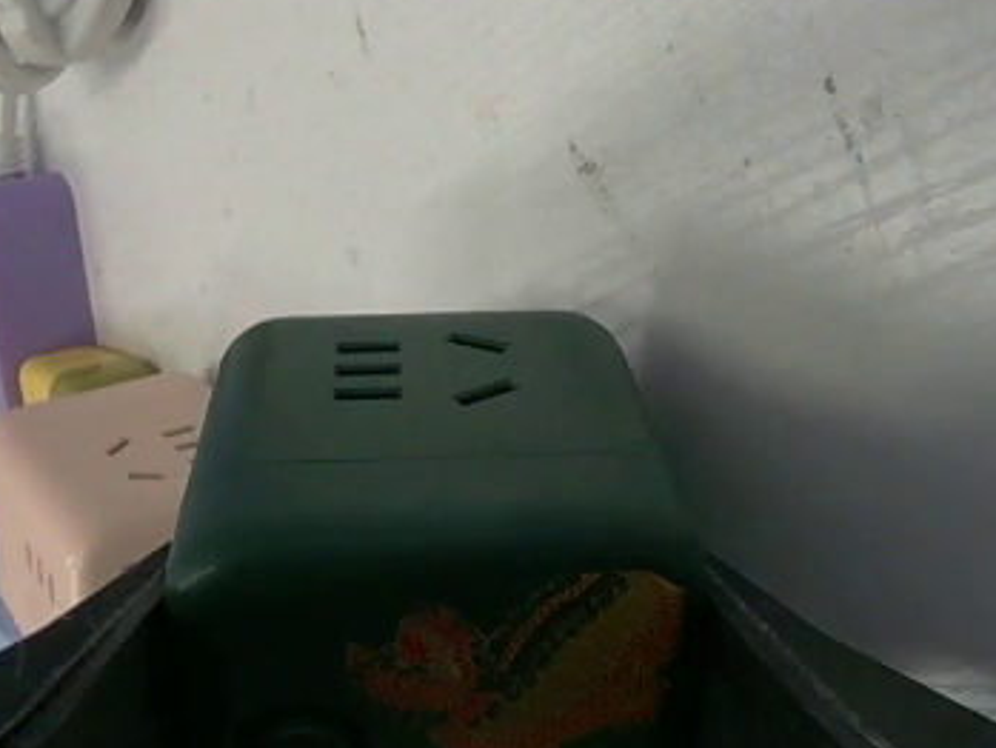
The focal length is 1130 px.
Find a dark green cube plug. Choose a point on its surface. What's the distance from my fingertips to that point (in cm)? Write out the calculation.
Where the fingertips would meet: at (437, 567), depth ~ 14.9 cm
Dark green cube plug: at (435, 569), depth ~ 11.1 cm
Ahead = object depth - fingertip depth = 11.1 - 14.9 = -3.8 cm
Right of the fingertips ~ 0.0 cm
Down from the fingertips ~ -0.4 cm
Straight-line distance = sqrt(ahead**2 + right**2 + down**2) = sqrt((-3.8)**2 + 0.0**2 + (-0.4)**2) = 3.8 cm
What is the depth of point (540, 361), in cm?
14.3
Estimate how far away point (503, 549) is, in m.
0.11
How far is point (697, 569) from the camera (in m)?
0.11
